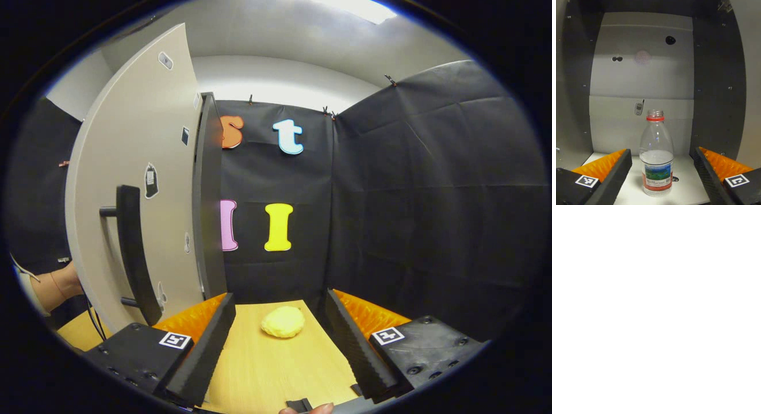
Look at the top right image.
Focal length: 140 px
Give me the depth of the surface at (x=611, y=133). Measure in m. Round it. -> 0.41 m
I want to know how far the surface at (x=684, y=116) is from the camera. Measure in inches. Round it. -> 17 in
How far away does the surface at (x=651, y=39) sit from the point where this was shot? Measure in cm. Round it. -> 41 cm
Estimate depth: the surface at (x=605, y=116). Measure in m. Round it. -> 0.40 m
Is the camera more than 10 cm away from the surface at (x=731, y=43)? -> yes
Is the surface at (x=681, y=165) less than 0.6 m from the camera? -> yes
